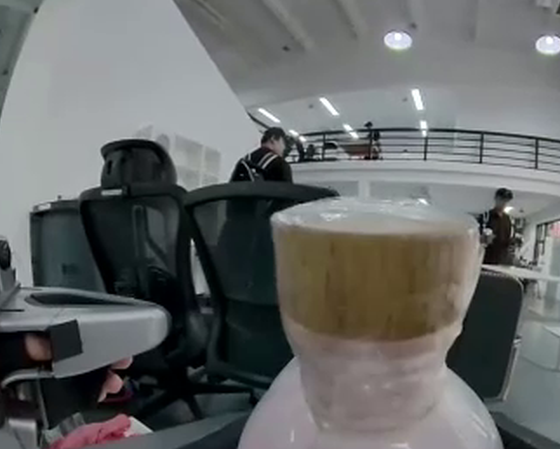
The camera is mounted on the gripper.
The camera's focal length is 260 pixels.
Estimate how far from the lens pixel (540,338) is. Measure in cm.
approximately 153.0 cm
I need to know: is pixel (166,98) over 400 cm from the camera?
nope
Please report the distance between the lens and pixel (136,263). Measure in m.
approximately 0.940 m
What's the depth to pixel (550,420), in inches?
approximately 23.0 in
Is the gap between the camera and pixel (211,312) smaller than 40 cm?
nope
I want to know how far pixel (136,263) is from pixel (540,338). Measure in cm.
approximately 316.5 cm
